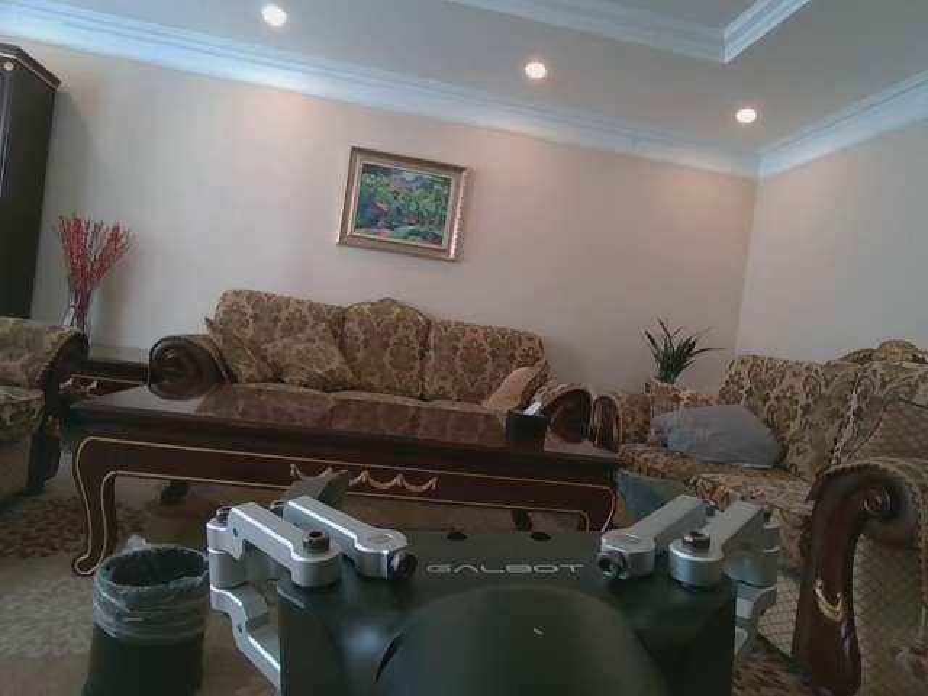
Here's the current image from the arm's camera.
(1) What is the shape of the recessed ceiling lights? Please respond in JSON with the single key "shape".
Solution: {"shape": "round"}
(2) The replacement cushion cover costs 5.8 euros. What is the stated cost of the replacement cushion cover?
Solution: 5.8 euros
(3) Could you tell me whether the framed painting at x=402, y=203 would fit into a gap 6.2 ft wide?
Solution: yes
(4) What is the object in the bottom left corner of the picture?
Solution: It is a trash bin lined with a plastic bag.
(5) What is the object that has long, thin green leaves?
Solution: It is a potted plant.
